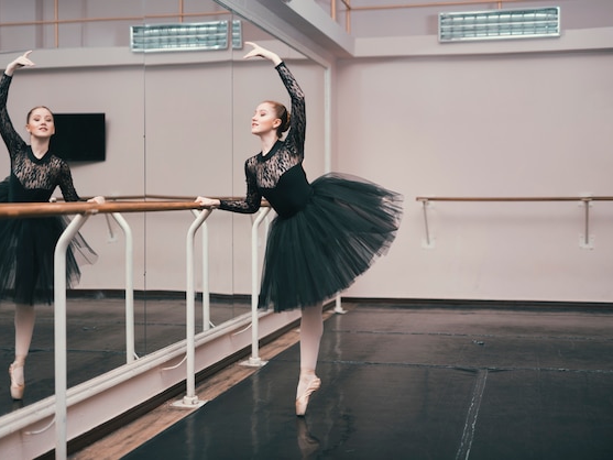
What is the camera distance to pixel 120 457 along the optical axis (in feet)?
9.39

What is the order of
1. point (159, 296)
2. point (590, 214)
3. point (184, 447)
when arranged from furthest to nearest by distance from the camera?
1. point (590, 214)
2. point (159, 296)
3. point (184, 447)

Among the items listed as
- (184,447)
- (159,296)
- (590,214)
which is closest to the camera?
(184,447)

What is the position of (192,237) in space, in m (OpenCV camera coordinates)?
(-0.49, 0.03, 3.57)

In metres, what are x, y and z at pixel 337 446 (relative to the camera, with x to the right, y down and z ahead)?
(0.11, 0.77, 2.96)

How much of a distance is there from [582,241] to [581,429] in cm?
392

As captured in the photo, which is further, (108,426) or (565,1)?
(565,1)

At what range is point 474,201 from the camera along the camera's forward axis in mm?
7041

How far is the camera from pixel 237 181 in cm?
469

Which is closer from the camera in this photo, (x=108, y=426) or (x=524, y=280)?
(x=108, y=426)

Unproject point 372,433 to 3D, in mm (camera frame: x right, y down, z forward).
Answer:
(249, 767, 3129)

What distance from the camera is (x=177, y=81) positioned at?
3.85 metres

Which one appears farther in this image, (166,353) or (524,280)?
(524,280)

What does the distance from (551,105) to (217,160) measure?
3613 mm

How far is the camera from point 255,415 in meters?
3.37

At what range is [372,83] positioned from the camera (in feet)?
23.6

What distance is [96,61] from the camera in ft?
10.0

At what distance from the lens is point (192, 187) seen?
407 cm

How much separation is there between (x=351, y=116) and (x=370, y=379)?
3606 mm

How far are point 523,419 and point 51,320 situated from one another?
1869 mm

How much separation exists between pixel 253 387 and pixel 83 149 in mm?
1488

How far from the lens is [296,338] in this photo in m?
5.36

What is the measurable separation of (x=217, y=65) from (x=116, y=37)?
3.90 feet
